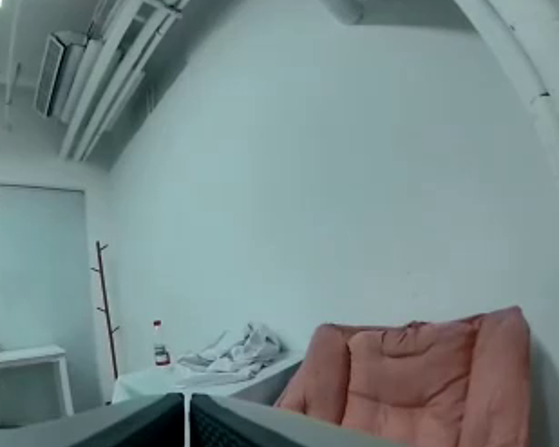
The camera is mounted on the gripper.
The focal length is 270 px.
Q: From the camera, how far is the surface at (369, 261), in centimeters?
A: Roughly 96cm from the viewpoint.
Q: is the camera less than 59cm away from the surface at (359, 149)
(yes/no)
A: no
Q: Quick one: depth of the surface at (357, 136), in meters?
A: I'd estimate 1.03m.
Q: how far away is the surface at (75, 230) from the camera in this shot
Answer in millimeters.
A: It's 2186mm away.
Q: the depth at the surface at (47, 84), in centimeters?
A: The depth is 163cm.
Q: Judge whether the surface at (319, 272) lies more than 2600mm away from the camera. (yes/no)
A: no
